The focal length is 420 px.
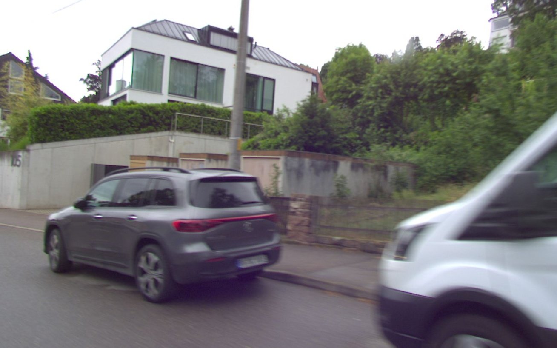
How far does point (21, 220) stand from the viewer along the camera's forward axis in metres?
16.4

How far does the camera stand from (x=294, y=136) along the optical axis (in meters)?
19.9

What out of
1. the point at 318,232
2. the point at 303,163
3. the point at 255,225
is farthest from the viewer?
the point at 303,163

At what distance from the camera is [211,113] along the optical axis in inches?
974

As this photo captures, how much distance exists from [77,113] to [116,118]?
1.79 meters

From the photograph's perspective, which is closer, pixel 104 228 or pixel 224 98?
pixel 104 228

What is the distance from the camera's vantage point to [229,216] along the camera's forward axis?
5232 millimetres

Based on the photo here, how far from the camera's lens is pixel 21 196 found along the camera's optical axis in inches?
778

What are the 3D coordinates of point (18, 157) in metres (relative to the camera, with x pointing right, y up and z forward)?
(-11.70, 0.71, 19.84)

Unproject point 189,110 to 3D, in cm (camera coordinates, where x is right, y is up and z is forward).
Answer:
(-485, 337, 2349)

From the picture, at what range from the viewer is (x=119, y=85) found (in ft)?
175

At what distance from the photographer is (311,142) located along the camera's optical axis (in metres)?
19.3

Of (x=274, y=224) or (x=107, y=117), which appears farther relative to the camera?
(x=107, y=117)

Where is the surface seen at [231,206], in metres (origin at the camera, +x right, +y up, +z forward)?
(-0.57, -0.39, 5.23)

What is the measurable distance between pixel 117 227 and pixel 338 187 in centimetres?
887

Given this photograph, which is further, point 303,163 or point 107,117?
point 107,117

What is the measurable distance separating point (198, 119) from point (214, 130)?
1140 millimetres

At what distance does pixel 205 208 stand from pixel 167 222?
1.65 feet

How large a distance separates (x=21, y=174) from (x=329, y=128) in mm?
14077

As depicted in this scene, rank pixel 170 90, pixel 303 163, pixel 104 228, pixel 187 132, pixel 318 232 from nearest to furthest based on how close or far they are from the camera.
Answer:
pixel 104 228
pixel 318 232
pixel 303 163
pixel 187 132
pixel 170 90

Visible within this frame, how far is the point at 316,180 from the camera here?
521 inches

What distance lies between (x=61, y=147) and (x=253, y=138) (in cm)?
1017

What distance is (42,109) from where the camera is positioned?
796 inches
